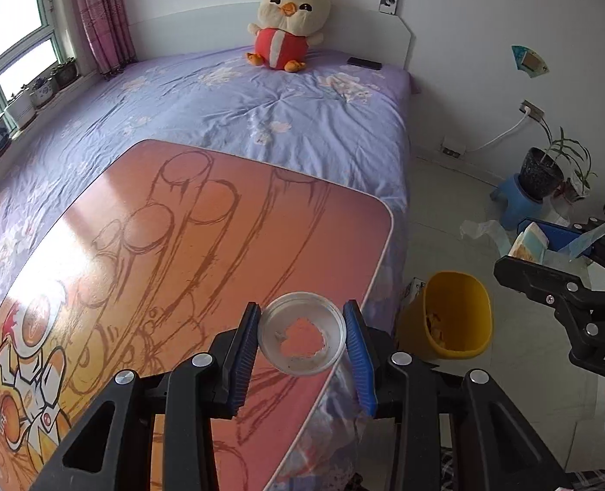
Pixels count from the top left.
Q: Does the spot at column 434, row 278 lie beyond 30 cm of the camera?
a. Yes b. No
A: a.
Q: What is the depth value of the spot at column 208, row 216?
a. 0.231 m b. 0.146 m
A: a.
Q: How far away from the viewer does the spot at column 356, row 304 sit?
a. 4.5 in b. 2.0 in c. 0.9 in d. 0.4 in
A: a.
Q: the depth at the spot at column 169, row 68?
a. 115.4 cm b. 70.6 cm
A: a.
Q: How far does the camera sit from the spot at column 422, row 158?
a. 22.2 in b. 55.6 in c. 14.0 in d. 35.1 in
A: b.
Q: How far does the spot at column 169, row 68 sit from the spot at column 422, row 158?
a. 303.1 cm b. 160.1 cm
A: b.
